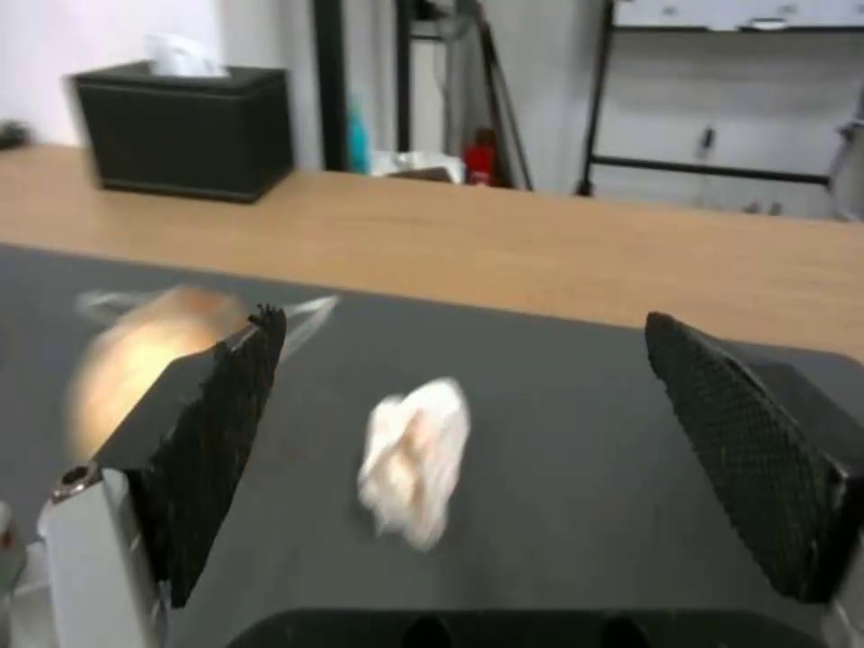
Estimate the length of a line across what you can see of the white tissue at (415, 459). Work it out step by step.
Actual size: about 4.5 cm
Endpoints: (365, 449), (458, 469)
Apparent size = sqrt((458 - 365)^2 + (469 - 449)^2) = 95 px
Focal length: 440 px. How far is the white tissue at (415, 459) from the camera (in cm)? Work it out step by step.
Distance = focal length * actual size / apparent size = 440 * 4.5 / 95 = 20.8 cm
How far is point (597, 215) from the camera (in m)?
0.488
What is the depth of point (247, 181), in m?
0.491
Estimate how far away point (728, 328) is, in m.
0.335
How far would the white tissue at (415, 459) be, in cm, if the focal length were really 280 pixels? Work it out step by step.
Distance = focal length * actual size / apparent size = 280 * 4.5 / 95 = 13.3 cm
